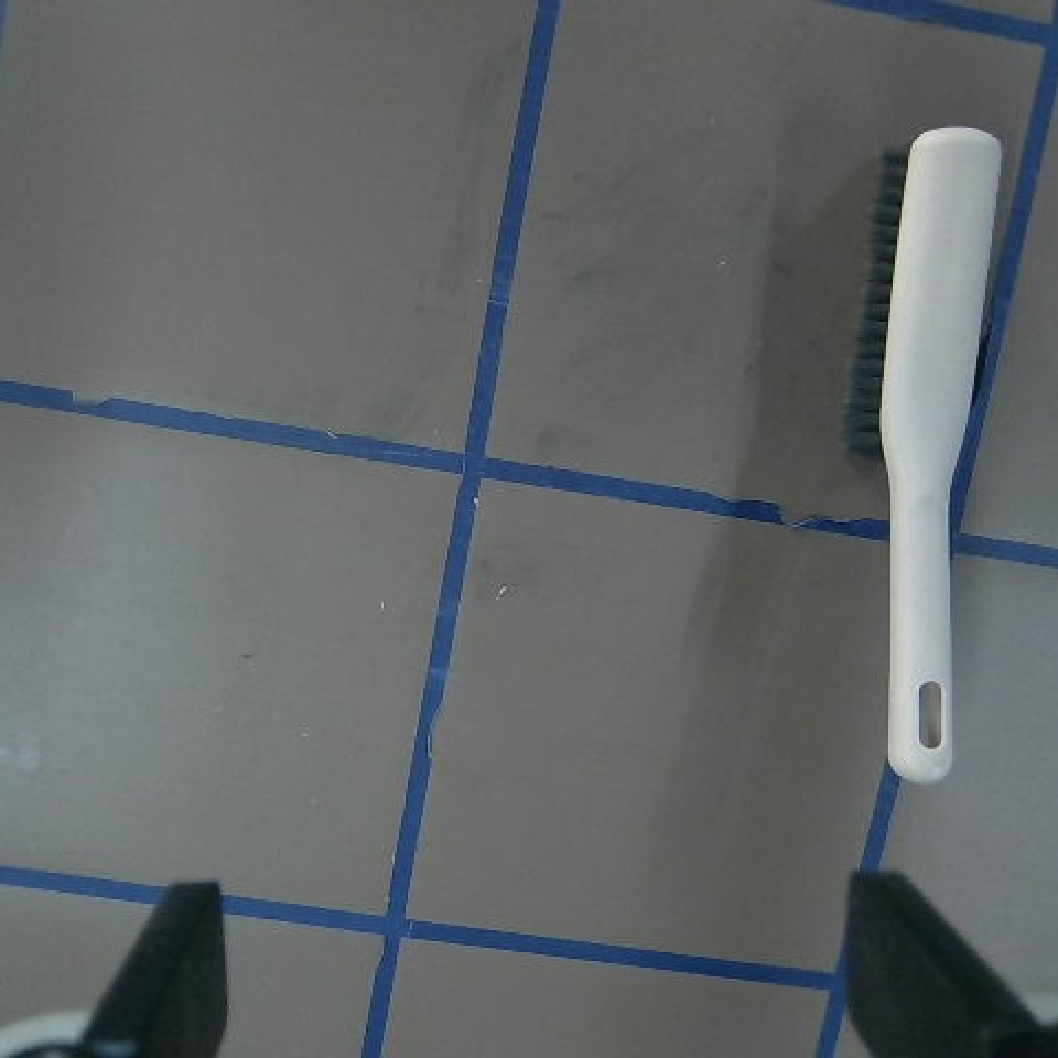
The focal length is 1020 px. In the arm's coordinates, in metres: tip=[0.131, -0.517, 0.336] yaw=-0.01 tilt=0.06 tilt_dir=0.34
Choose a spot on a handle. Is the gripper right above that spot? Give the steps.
Handle: pixel (922, 671)
Going straight down, the gripper lands at: (449, 593)
Error right in the image ≈ 0.201 m
Error up in the image ≈ -0.031 m
Image right, in the arm's axes = (cos(yaw), sin(yaw)) = (cos(-0.01), sin(-0.01)) = (1.000, -0.010)
Image up, in the arm's axes = (-sin(yaw), cos(yaw)) = (0.010, 1.000)
Move = error right · image right + error up · image up = 0.201 · (1.000, -0.010) + (-0.031) · (0.010, 1.000) = (0.201, -0.033) m
New position = tip + move = (0.131, -0.517) + (0.201, -0.033) = (0.332, -0.550) m
Length of the move = √(0.201² + (-0.033)²) = 0.204 m
Lined up (within 0.02 m)? 0.204 ≥ 0.02, so no
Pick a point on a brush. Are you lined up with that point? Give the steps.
Brush: pixel (931, 232)
Going straight down, the gripper lands at: (449, 593)
Error right in the image ≈ 0.205 m
Error up in the image ≈ 0.156 m
Image right, in the arm's axes = (cos(yaw), sin(yaw)) = (cos(-0.01), sin(-0.01)) = (1.000, -0.010)
Image up, in the arm's axes = (-sin(yaw), cos(yaw)) = (0.010, 1.000)
Move = error right · image right + error up · image up = 0.205 · (1.000, -0.010) + 0.156 · (0.010, 1.000) = (0.207, 0.154) m
New position = tip + move = (0.131, -0.517) + (0.207, 0.154) = (0.338, -0.363) m
Length of the move = √(0.207² + 0.154²) = 0.258 m
Lined up (within 0.02 m)? 0.258 ≥ 0.02, so no
